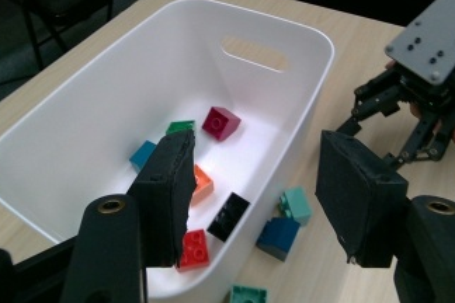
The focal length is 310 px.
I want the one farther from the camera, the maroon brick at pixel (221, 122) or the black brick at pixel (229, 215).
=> The maroon brick
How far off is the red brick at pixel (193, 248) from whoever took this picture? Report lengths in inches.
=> 11.5 in
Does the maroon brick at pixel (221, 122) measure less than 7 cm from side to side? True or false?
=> True
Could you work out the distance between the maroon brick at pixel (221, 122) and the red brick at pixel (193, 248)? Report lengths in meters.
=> 0.152 m
